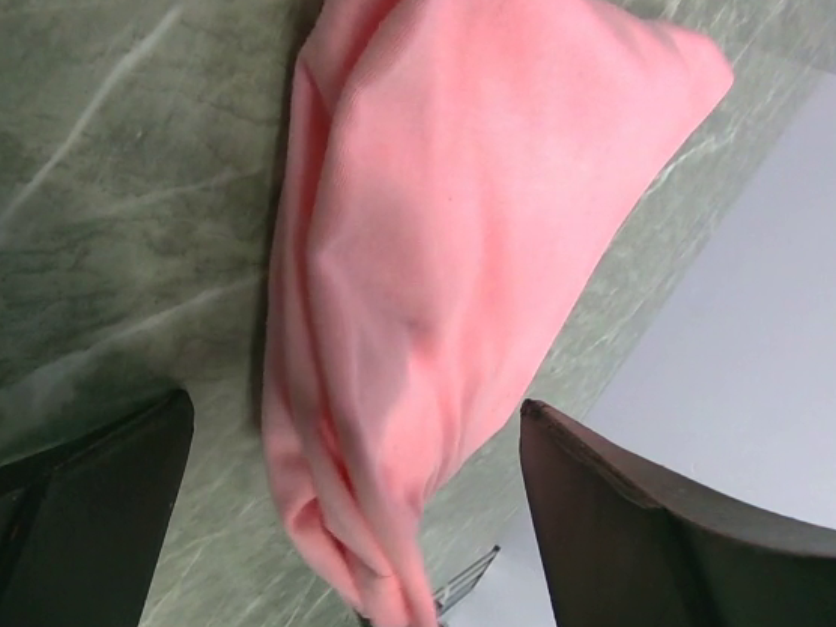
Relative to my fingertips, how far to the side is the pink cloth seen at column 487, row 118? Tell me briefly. 1.3 inches right to line up with the pink cloth.
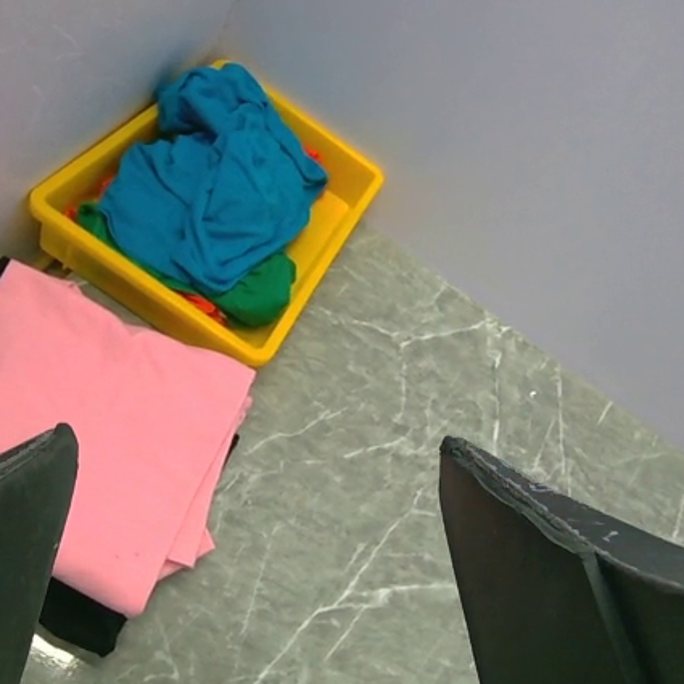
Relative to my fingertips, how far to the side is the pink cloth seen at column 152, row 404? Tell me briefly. 3.8 inches left to line up with the pink cloth.
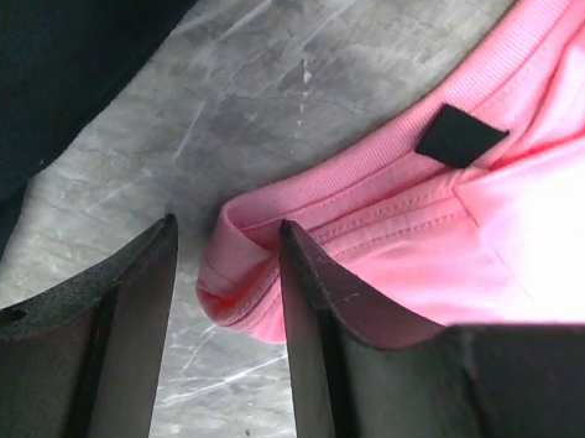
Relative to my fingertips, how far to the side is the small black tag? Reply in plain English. 2.5 inches right to line up with the small black tag.
